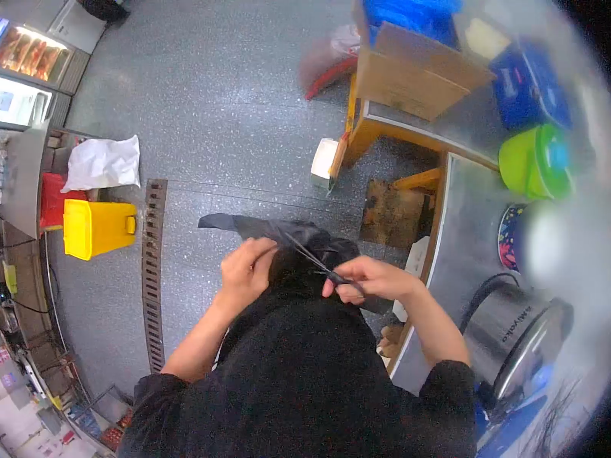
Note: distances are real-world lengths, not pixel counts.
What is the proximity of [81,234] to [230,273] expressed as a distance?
1384 millimetres

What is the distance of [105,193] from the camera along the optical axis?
50.84 inches

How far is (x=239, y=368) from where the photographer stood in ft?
1.131

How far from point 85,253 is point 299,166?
1.498 m

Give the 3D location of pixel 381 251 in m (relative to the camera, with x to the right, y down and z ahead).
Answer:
(0.493, 0.141, 1.467)

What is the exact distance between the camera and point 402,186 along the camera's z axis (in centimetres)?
138.8

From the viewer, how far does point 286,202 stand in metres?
1.469

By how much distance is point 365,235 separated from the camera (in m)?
1.471

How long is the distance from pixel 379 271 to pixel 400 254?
48.24 inches

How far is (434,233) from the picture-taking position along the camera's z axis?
2.355 ft

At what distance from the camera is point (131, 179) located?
1390mm

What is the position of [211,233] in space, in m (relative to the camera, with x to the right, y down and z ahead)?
(-0.648, 0.033, 1.529)

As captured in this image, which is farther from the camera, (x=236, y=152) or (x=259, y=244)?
(x=236, y=152)

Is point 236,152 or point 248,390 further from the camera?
point 236,152

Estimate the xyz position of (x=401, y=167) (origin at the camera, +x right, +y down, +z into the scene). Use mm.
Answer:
(625, -393, 1395)

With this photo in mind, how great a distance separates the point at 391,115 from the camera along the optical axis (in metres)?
0.607

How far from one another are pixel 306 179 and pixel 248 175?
14.45 inches

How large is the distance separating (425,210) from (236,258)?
54.11 inches

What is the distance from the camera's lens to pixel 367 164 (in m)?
1.424

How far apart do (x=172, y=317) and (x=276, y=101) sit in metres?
1.785
